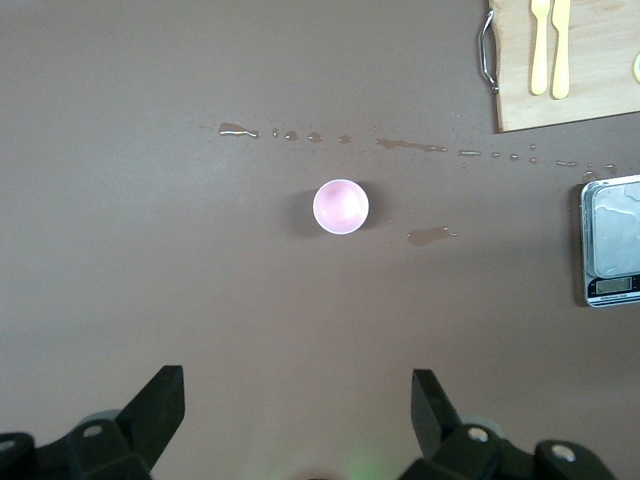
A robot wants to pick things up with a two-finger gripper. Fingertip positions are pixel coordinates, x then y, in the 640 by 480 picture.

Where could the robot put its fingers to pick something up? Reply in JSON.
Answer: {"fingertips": [[312, 215], [369, 202]]}

